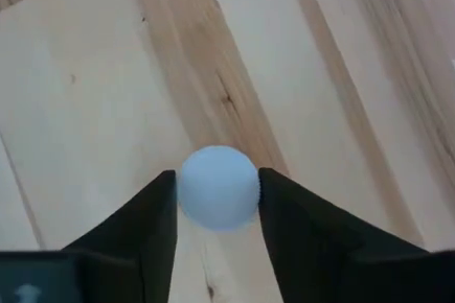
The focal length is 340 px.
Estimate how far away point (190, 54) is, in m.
0.17
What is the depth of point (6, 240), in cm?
17.9
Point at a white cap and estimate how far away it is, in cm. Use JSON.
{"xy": [218, 175], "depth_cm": 10.3}
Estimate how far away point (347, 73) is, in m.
0.16
